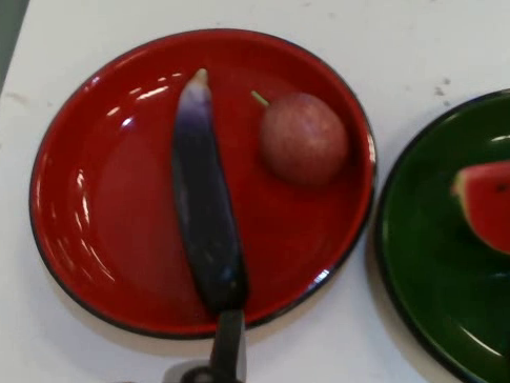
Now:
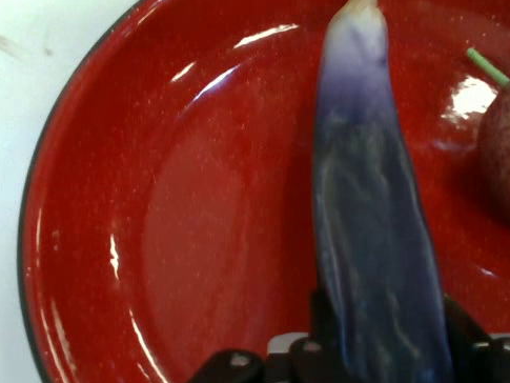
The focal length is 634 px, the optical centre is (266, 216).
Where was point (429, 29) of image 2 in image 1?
[243, 82]
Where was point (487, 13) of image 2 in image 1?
[269, 72]
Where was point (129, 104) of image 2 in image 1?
[86, 126]
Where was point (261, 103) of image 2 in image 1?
[157, 123]
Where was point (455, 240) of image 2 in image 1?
[250, 184]
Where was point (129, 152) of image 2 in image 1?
[87, 150]
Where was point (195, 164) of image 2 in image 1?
[121, 155]
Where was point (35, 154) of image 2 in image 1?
[36, 149]
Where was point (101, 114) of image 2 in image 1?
[71, 130]
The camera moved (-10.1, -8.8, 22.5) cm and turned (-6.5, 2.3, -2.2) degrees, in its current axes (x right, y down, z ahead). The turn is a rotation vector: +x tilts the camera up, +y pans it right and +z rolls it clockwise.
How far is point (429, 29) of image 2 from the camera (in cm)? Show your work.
In image 1: (243, 82)
Lens distortion: small
Without the rotation = (243, 82) rotated by (6.5, -2.3, 2.2) degrees = (223, 3)
Parallax in x = 223 - 429 = -206 px
Pixels from centre = 223 - 266 = -43 px
Depth = (focal length × move right - pixels from centre × move ahead) / parallax = (634 × (-10.1) - (-43) × 22.5) / (-206) = (-6403.4 - (-967.5)) / (-206) = -5435.9 / (-206) = 26.4 cm
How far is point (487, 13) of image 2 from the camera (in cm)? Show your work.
In image 1: (269, 72)
Lens distortion: small
Without the rotation = (269, 72) rotated by (6.5, -2.3, 2.2) degrees = (250, -6)
Parallax in x = 250 - 487 = -237 px
Pixels from centre = 250 - 266 = -16 px
Depth = (focal length × move right - pixels from centre × move ahead) / parallax = (634 × (-10.1) - (-16) × 22.5) / (-237) = (-6403.4 - (-360)) / (-237) = -6043.4 / (-237) = 25.5 cm
